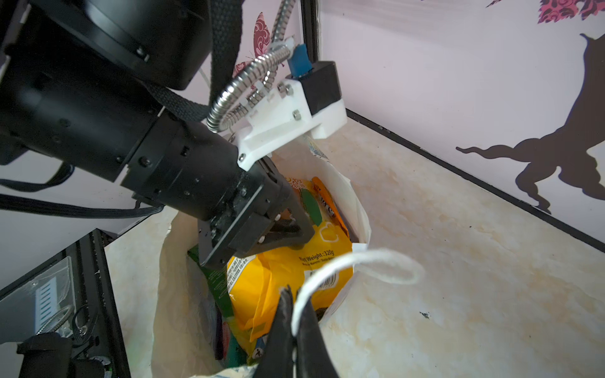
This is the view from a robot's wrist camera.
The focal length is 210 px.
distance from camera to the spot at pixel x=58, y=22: 3in
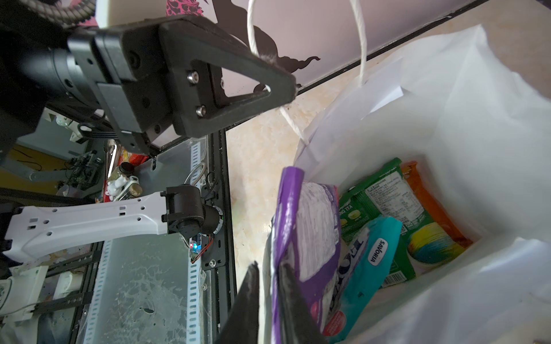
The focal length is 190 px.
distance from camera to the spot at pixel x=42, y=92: 6in
